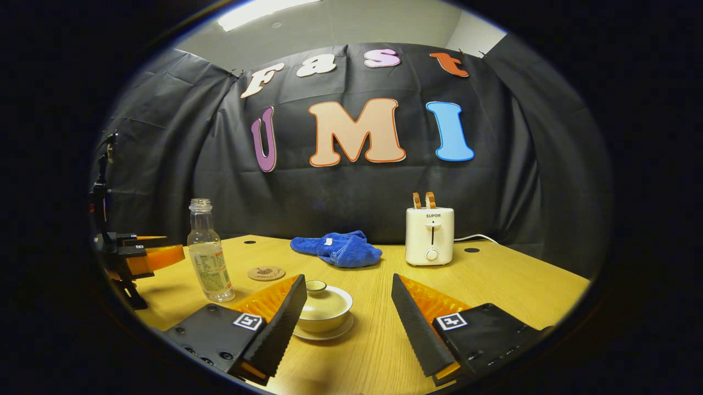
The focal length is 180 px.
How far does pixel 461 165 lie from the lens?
58.5 centimetres

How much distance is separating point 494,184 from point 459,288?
1.761 feet

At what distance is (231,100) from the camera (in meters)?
0.773

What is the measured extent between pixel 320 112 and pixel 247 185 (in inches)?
20.13

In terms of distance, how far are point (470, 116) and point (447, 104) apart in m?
0.118

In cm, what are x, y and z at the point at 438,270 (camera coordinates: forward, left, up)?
(38.6, -22.7, -20.2)

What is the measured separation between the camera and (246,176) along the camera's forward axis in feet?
2.412

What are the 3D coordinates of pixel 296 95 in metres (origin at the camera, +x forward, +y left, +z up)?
(0.700, 0.274, 0.611)

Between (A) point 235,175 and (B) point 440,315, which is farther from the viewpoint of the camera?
(A) point 235,175

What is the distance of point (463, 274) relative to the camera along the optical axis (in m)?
0.332

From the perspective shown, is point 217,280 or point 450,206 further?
point 450,206

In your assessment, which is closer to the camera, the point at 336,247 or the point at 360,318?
the point at 360,318

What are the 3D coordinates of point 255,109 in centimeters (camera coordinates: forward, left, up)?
(73.5, 52.1, 57.4)

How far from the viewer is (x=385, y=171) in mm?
659

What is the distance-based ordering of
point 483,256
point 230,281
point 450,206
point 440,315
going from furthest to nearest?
point 450,206 → point 483,256 → point 230,281 → point 440,315

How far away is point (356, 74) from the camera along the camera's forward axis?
66.0 centimetres

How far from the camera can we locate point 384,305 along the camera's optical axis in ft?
0.838

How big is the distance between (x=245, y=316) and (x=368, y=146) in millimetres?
691

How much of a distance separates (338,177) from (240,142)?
0.578 m

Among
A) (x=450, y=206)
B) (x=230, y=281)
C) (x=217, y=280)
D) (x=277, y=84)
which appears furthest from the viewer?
(x=277, y=84)

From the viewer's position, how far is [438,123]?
59.8 centimetres

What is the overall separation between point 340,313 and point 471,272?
35.7cm

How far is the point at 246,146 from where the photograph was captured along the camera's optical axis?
726 mm
